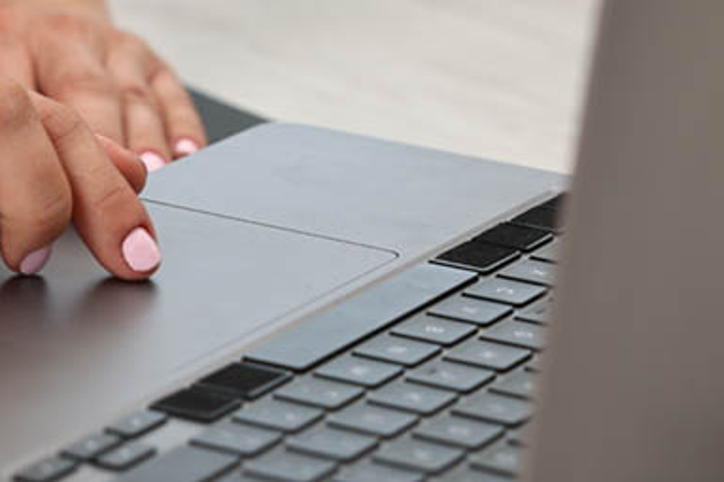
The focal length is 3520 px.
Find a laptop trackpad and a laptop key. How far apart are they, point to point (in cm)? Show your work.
Laptop trackpad: at (140, 314), depth ≈ 87.5 cm
Laptop key: at (358, 316), depth ≈ 87.3 cm
Offset across the image ≈ 5.4 cm
Depth offset = 87.5 − 87.3 = 0.2 cm
Total distance = √(offset across the image² + depth offset²) = √(5.4² + 0.2²) = 5.4 cm
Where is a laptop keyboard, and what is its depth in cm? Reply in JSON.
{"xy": [358, 418], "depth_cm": 81.6}
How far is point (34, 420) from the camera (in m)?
0.816
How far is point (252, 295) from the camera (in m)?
0.888
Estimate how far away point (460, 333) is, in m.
0.865
